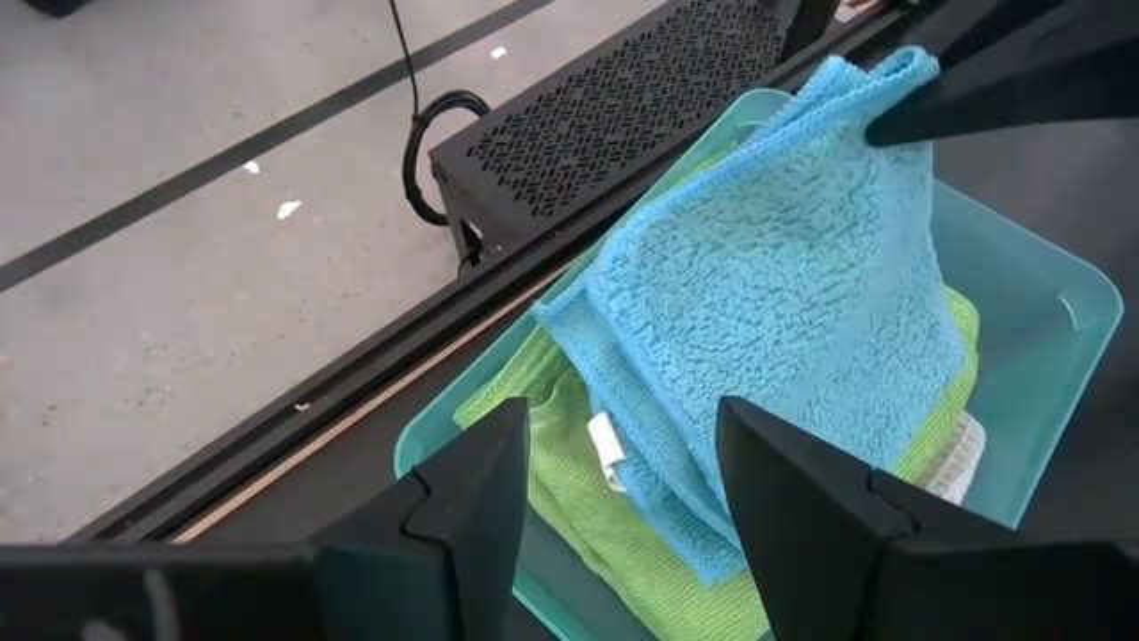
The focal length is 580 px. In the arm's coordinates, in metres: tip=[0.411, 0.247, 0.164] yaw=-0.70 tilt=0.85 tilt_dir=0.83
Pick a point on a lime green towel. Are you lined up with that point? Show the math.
Lime green towel: at (570, 470)
Where the gripper would land if lowered straight down: (584, 541)
Gap right in the image ≈ -0.006 m
Gap up in the image ≈ 0.025 m
Image right, in the arm's axes = (cos(yaw), sin(yaw)) = (cos(-0.70), sin(-0.70)) = (0.765, -0.644)
Image up, in the arm's axes = (-sin(yaw), cos(yaw)) = (0.644, 0.765)
Move = gap right × image right + gap up × image up = -0.006 × (0.765, -0.644) + 0.025 × (0.644, 0.765) = (0.012, 0.023) m
New position = tip + move = (0.411, 0.247) + (0.012, 0.023) = (0.423, 0.270) m
Distance to move = √(0.012² + 0.023²) = 0.026 m
Lined up (within 0.02 m)? 0.026 ≥ 0.02, so no
